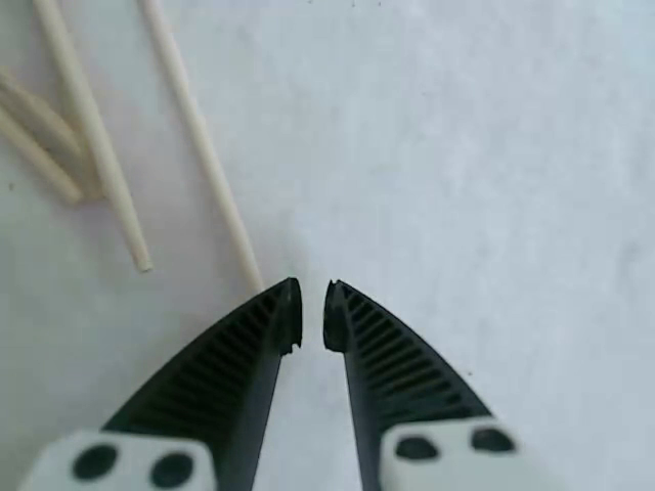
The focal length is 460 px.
Say whether the point at column 358, row 112 sits closer to the lens than the point at column 622, row 381 does.
Answer: Yep
Say whether the point at column 611, row 101 sits closer to the lens than the point at column 186, row 330 does.
Answer: Nope
Say whether the point at column 50, row 243 sits closer to the lens than the point at column 551, row 251 does.
Answer: Yep
The point at column 358, row 112 is how far from the point at column 611, row 101? Use cm.
Answer: 10.0
I want to know how far the point at column 363, row 72 is from the camera. Use cm.
Answer: 16.0
How far is it from the point at column 551, row 251 over to the point at column 186, row 330? Use cm.
Answer: 13.5
